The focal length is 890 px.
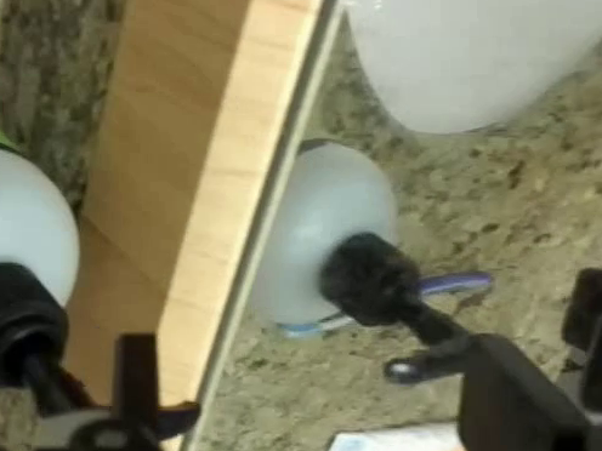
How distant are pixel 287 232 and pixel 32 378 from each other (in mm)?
108

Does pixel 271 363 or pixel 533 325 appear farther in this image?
pixel 533 325

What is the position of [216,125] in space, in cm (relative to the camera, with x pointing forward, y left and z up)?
(23.0, 2.2, 2.6)

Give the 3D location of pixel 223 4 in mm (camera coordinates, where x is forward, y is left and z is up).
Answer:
(225, 20, 55)

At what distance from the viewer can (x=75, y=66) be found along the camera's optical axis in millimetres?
281

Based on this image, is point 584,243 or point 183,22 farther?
point 584,243

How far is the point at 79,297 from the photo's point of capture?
28.8cm

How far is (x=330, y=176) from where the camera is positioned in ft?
0.949

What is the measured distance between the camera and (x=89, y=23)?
27.4 centimetres

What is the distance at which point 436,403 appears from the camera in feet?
2.273

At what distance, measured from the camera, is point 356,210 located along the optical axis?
29.2 centimetres

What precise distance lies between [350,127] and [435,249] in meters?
0.140

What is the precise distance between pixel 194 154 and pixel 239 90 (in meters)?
0.022

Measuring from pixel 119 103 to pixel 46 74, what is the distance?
0.048 meters

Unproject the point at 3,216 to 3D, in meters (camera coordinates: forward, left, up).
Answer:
(0.210, 0.072, 0.003)

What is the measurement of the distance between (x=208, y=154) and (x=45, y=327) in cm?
6.4

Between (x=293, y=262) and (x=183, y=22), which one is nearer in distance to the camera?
(x=183, y=22)

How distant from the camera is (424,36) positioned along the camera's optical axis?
500 millimetres

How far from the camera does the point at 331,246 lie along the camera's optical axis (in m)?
0.290

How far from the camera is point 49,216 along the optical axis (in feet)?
0.726

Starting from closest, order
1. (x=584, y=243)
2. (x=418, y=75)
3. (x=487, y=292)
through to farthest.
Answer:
1. (x=418, y=75)
2. (x=487, y=292)
3. (x=584, y=243)

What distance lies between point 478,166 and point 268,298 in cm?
31.2

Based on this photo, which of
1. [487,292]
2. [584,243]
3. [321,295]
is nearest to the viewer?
[321,295]
